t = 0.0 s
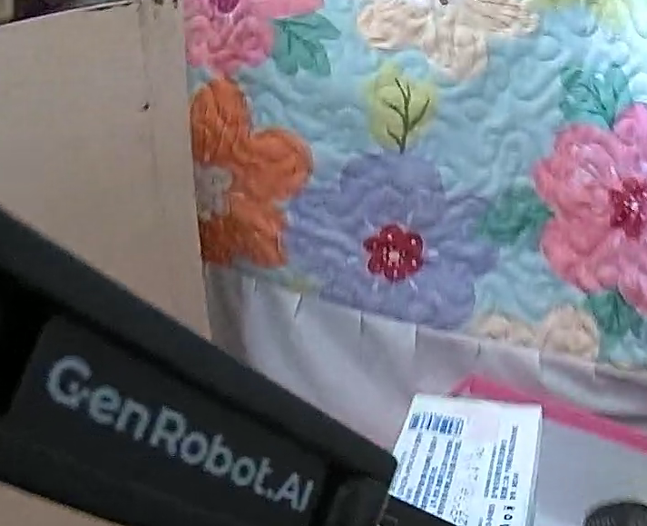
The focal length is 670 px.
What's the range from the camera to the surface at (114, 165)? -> roughly 423 mm
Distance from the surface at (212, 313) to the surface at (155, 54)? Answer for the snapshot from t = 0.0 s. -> roughly 252 mm
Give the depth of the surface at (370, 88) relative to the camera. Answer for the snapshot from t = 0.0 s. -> roughly 491 mm
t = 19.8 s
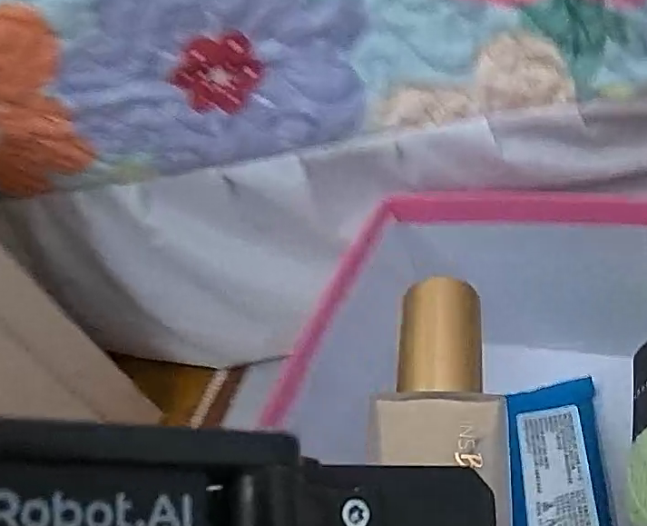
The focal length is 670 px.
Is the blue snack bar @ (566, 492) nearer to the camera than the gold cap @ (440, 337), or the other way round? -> the gold cap
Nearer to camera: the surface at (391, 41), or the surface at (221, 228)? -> the surface at (391, 41)
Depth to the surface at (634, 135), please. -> roughly 306 mm
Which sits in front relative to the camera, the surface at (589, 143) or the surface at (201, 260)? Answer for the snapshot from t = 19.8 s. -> the surface at (589, 143)
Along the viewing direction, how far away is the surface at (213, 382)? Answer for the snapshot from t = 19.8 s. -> roughly 442 mm
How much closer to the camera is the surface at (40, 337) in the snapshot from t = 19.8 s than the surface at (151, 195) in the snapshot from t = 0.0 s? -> 82 mm
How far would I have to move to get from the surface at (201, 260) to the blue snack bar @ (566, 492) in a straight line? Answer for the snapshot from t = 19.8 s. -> roughly 246 mm
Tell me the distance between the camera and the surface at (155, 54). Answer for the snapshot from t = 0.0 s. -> roughly 423 mm
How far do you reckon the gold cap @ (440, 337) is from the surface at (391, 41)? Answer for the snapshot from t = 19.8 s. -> roughly 214 mm
